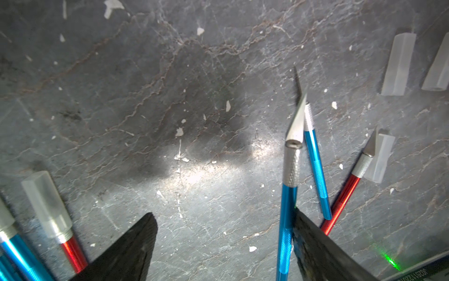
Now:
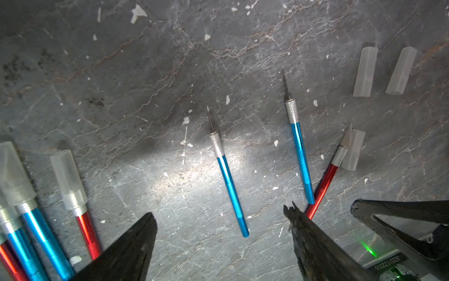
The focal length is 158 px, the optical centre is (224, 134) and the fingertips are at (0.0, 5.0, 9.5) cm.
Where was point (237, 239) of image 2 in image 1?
[244, 258]
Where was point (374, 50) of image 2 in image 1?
[411, 37]
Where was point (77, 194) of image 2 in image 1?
[59, 220]
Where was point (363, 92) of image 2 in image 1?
[396, 89]
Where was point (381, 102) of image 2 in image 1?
[415, 100]
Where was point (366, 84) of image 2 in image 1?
[399, 80]
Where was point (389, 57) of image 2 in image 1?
[428, 44]
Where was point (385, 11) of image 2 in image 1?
out of view
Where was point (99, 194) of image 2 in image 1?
[86, 217]
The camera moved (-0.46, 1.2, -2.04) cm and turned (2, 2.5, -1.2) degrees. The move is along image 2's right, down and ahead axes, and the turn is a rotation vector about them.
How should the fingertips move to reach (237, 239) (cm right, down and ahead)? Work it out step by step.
In image 1: (244, 258)
Lens distortion: small
Corrected for the turn = (244, 258) rotated by (-2, -2.5, 1.2) degrees = (235, 267)
Shift in y = 267 - 239 = 28 px
Pixels from centre = 267 - 134 = 133 px
Depth = (focal length * move down - pixels from centre * move ahead) / shift = (158 * 1.2 - 133 * (-2.04)) / 28 = (189.6 - (-271.32)) / 28 = 460.92 / 28 = 16.5 cm
Right of the camera: about 1.5 cm
Down from the camera: about 10.3 cm
Offset = (right, down, depth) - fingertips = (1.5, 10.3, 16.5) - (0.0, 5.0, 9.5) = (1.5, 5.3, 7.0) cm
Between the fingers? no
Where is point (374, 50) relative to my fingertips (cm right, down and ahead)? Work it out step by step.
In image 1: (411, 37)
Lens distortion: small
Corrected for the turn = (411, 37) rotated by (-2, -2.5, 1.2) degrees = (394, 52)
Shift in x = 394 - 374 = 20 px
Pixels from centre = 394 - 224 = 170 px
Depth = (focal length * move right - pixels from centre * move ahead) / shift = (158 * (-0.46) - 170 * (-2.04)) / 20 = (-72.68 - (-346.8)) / 20 = 274.12 / 20 = 13.7 cm
Right of the camera: about 13.2 cm
Down from the camera: about -6.8 cm
Offset = (right, down, depth) - fingertips = (13.2, -6.8, 13.7) - (0.0, 5.0, 9.5) = (13.2, -11.8, 4.2) cm
Between the fingers? no
